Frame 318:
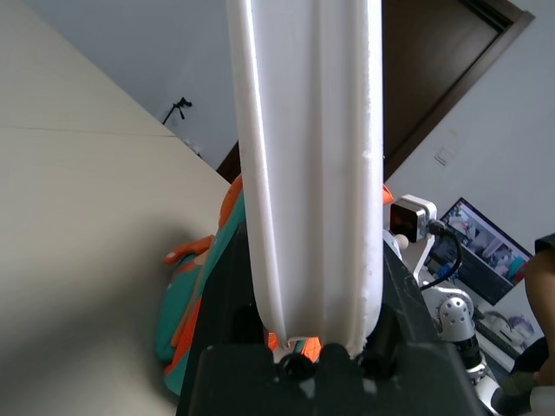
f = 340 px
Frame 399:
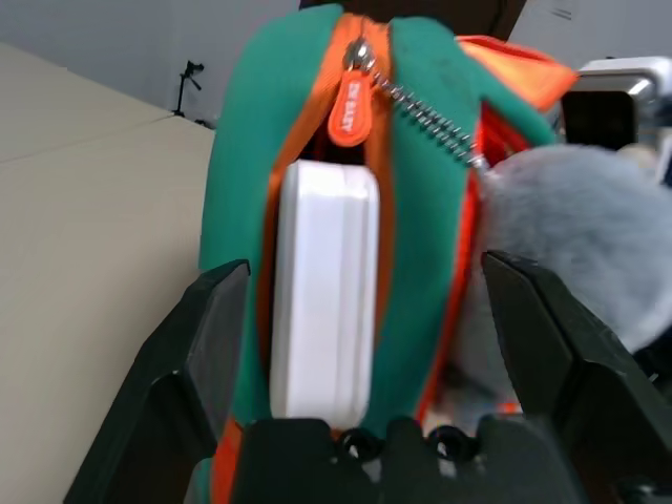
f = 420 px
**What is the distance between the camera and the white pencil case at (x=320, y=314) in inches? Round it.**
~5 inches.

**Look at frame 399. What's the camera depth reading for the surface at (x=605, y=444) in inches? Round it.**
~3 inches.

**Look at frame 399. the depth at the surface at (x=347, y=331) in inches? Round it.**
~5 inches.

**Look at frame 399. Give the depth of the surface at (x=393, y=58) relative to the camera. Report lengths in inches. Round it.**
~6 inches.

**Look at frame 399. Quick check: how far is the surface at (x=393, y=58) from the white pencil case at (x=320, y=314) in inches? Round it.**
~4 inches.

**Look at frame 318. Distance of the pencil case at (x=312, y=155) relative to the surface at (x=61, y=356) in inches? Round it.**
~12 inches.

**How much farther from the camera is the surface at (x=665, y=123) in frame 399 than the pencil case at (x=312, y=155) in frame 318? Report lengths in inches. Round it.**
6 inches.

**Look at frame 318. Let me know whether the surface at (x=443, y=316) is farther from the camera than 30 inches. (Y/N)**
N.

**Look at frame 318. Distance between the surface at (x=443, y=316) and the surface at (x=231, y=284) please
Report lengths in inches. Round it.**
~18 inches.

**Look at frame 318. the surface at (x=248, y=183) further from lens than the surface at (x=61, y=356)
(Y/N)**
N.

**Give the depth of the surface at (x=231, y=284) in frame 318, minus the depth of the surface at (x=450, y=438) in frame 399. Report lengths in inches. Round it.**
1 inch.

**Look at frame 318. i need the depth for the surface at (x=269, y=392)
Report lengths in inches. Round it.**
~2 inches.

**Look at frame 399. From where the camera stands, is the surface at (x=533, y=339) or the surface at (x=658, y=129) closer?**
The surface at (x=533, y=339).

